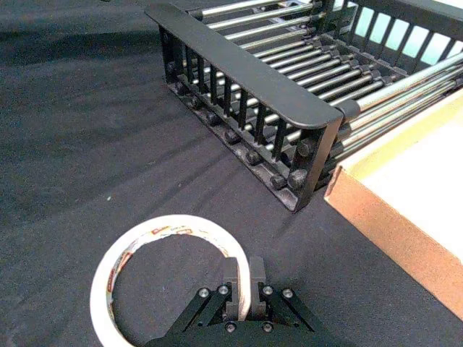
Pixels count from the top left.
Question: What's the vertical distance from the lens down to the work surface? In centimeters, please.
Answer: The camera is 17.7 centimetres above the work surface.

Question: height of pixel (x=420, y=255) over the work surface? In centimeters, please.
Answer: Measured up from the work surface, pixel (x=420, y=255) is at 2.2 centimetres.

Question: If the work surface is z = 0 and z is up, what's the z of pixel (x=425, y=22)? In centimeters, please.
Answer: Relative to the work surface, the height of pixel (x=425, y=22) is 7.7 centimetres.

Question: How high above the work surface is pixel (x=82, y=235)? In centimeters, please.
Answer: Relative to the work surface, the height of pixel (x=82, y=235) is 0.0 centimetres.

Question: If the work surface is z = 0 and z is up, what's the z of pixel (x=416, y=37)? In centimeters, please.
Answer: Measured up from the work surface, pixel (x=416, y=37) is at 2.6 centimetres.

